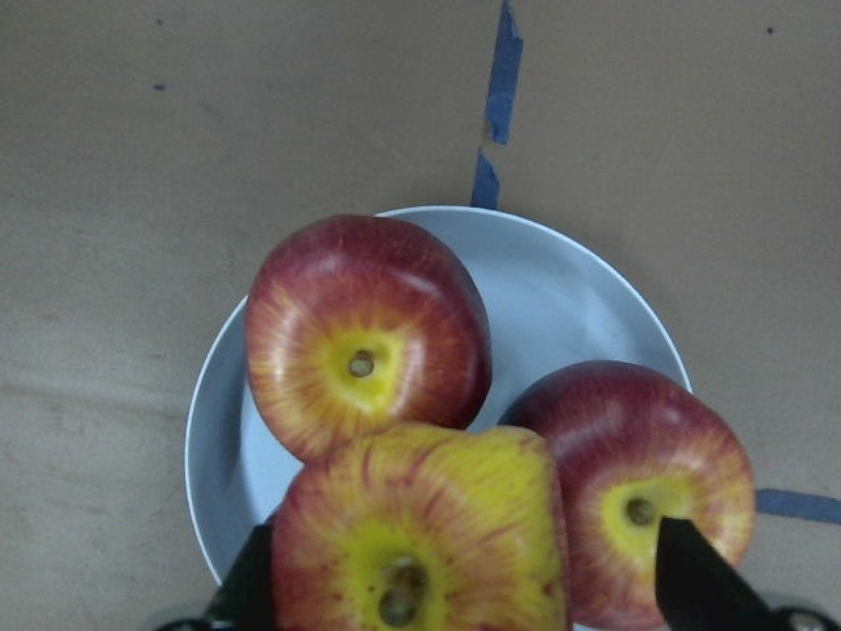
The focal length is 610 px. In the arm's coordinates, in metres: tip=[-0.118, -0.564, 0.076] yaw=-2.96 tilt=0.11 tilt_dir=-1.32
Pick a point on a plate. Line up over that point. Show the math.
Plate: pixel (561, 309)
Spot straight below the gripper: (468, 537)
Error right in the picture ≈ 0.038 m
Error up in the picture ≈ 0.060 m
Picture right, in the arm's axes = (cos(yaw), sin(yaw)) = (cos(-2.96), sin(-2.96)) = (-0.984, -0.181)
Picture up, in the arm's axes = (-sin(yaw), cos(yaw)) = (0.181, -0.984)
Move = error right × picture right + error up × picture up = 0.038 × (-0.984, -0.181) + 0.060 × (0.181, -0.984) = (-0.027, -0.066) m
New position = tip + move = (-0.118, -0.564) + (-0.027, -0.066) = (-0.145, -0.630) m
Distance to move = √((-0.027)² + (-0.066)²) = 0.071 m
Lined up to begin with (within 0.02 m)? 0.071 ≥ 0.02, so no
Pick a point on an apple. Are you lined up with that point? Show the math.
Apple: pixel (369, 335)
Spot straight below the gripper: (468, 537)
Error right in the picture ≈ -0.026 m
Error up in the picture ≈ 0.055 m
Picture right, in the arm's axes = (cos(yaw), sin(yaw)) = (cos(-2.96), sin(-2.96)) = (-0.984, -0.181)
Picture up, in the arm's axes = (-sin(yaw), cos(yaw)) = (0.181, -0.984)
Move = error right × picture right + error up × picture up = -0.026 × (-0.984, -0.181) + 0.055 × (0.181, -0.984) = (0.036, -0.049) m
New position = tip + move = (-0.118, -0.564) + (0.036, -0.049) = (-0.082, -0.613) m
Distance to move = √(0.036² + (-0.049)²) = 0.061 m
Lined up (within 0.02 m)? 0.061 ≥ 0.02, so no
